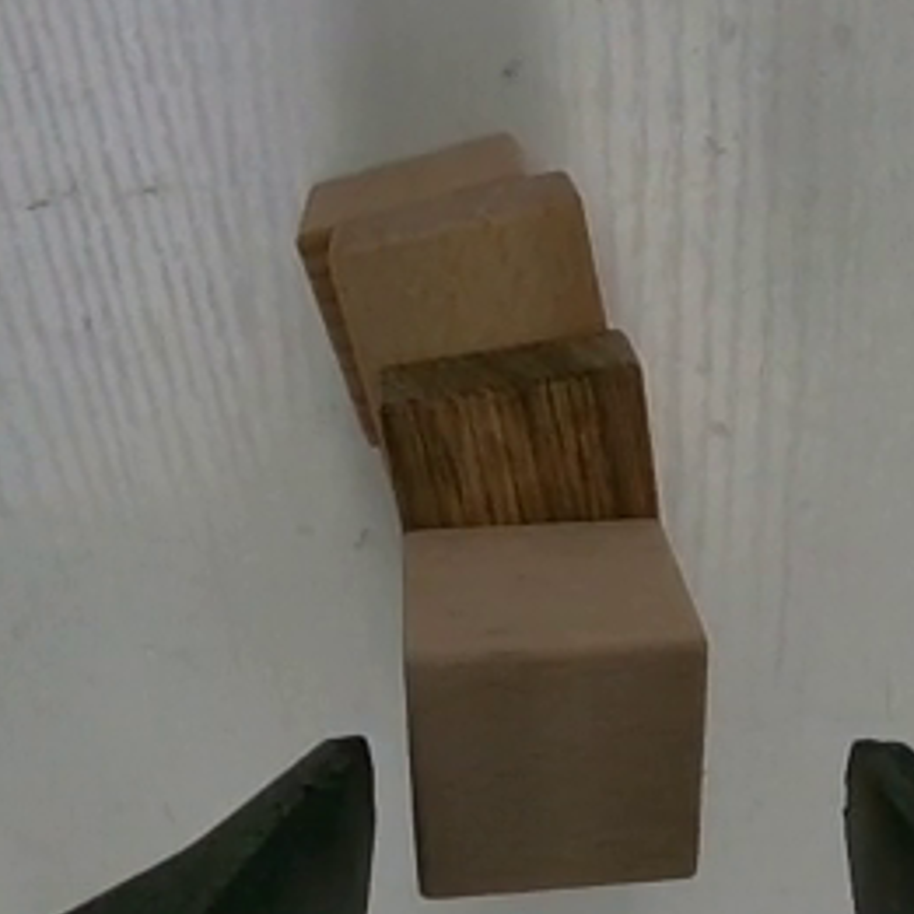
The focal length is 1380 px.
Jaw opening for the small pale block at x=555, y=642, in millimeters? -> Maybe 29 mm.
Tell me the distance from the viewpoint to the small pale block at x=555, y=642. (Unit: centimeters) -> The camera is 13.5 cm from the small pale block at x=555, y=642.
